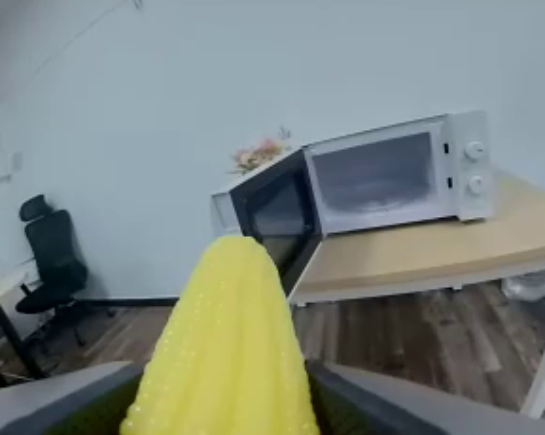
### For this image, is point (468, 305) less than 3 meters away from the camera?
Yes.

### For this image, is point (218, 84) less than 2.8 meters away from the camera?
Yes.

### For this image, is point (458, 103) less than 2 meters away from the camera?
Yes.

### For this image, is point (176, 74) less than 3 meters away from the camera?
Yes.

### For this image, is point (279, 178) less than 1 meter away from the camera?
Yes.

